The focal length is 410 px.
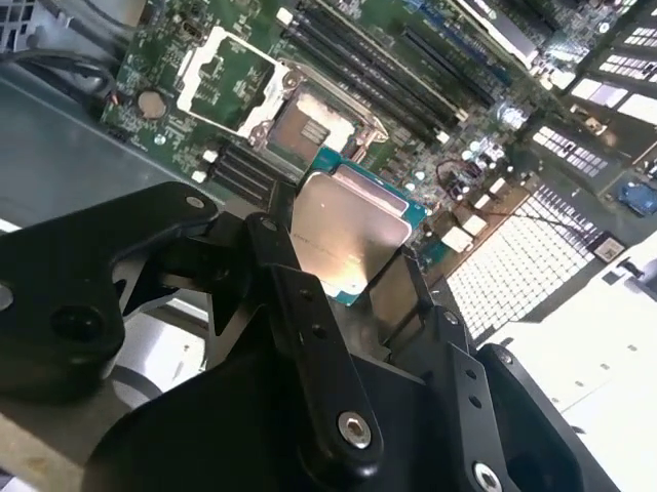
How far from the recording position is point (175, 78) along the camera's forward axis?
0.301 m

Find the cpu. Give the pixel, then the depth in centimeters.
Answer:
[348, 234], 14.2 centimeters

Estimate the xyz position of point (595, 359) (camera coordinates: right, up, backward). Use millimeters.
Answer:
(344, -146, -515)

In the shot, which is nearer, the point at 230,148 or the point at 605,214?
the point at 605,214

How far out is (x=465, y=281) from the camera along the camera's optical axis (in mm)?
335

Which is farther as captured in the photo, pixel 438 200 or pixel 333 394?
pixel 438 200

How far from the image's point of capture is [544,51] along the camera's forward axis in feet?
0.976

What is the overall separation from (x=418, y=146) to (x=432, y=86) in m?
0.047

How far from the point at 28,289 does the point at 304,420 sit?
1.85 inches

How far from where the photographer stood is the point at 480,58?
0.980 ft

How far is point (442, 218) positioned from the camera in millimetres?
362

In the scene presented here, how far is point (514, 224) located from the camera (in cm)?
31.7

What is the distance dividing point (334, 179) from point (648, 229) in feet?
0.622

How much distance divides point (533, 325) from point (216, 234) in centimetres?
21.5

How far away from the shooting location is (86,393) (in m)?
0.060

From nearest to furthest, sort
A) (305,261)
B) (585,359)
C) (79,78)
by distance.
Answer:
(305,261), (79,78), (585,359)

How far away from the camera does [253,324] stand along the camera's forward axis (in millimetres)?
89

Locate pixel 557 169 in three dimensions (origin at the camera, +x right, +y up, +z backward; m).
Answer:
(0.161, 0.053, -0.281)
